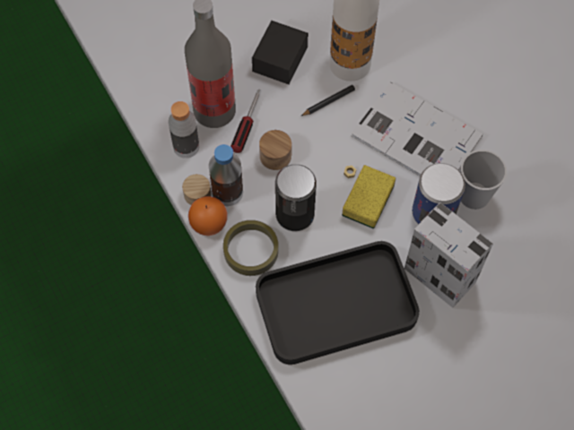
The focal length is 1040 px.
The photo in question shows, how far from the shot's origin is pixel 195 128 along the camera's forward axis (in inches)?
68.72

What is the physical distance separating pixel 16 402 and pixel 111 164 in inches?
25.59

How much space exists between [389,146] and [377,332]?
34.8 centimetres

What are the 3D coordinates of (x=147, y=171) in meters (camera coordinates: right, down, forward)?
(-0.357, -0.111, 2.668)

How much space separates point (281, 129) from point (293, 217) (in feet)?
0.69

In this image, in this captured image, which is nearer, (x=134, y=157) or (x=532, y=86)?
(x=532, y=86)

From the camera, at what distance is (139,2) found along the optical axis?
194.7 cm

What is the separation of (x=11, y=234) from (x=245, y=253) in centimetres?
106.3

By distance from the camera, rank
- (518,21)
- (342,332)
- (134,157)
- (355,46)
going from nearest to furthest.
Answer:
(342,332)
(355,46)
(518,21)
(134,157)

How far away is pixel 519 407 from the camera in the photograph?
5.291ft

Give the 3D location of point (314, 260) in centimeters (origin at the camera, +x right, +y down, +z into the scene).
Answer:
(4.4, 7.3, 169.0)

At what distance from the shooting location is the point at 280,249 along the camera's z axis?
5.669ft

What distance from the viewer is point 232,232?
5.632 ft

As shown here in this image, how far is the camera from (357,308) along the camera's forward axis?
1.68m

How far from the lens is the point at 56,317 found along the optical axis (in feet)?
8.19

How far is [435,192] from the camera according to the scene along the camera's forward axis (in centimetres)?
165.2
